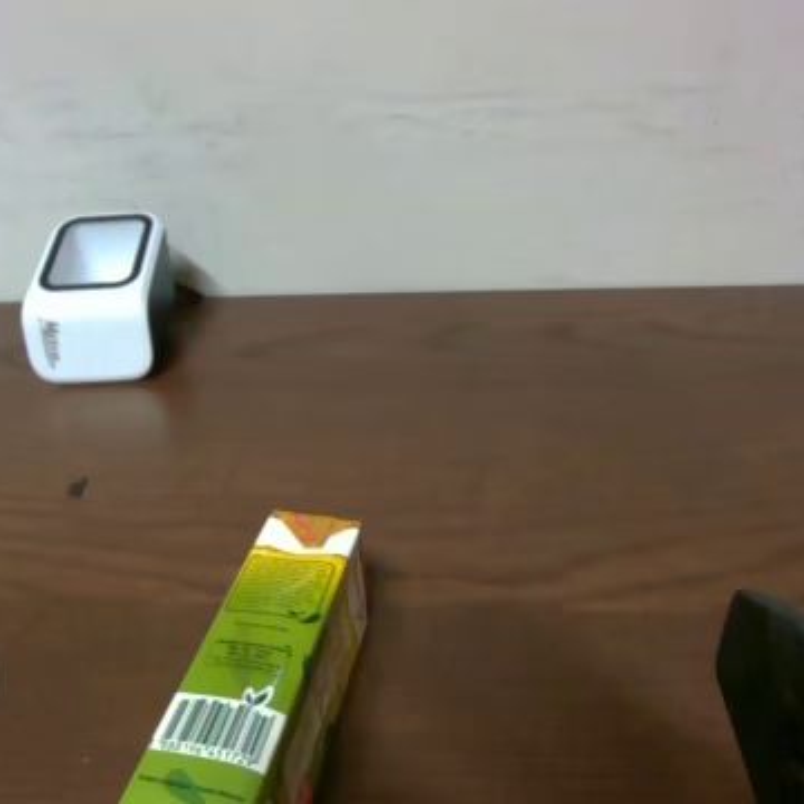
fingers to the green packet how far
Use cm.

about 12.9 cm

